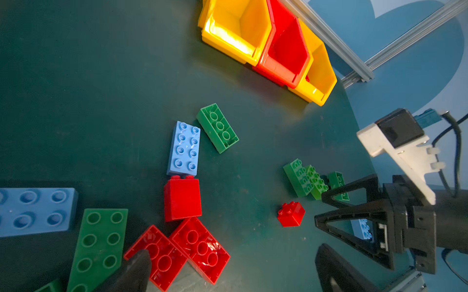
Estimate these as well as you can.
To withdraw sideways from the yellow bin @ (234, 22), should the gripper move to the left or to the right? Left
Starting from the green brick @ (100, 244), which way in the image do you go to reach the yellow bin @ (234, 22): up or down? Up
In the wrist camera image, does the yellow bin @ (234, 22) need to be moved right or left to be at the green brick @ (100, 244)? Left
Looking at this image, if the gripper moves 30 cm forward, will the fingertips stop short of the yellow bin @ (234, 22)? Yes
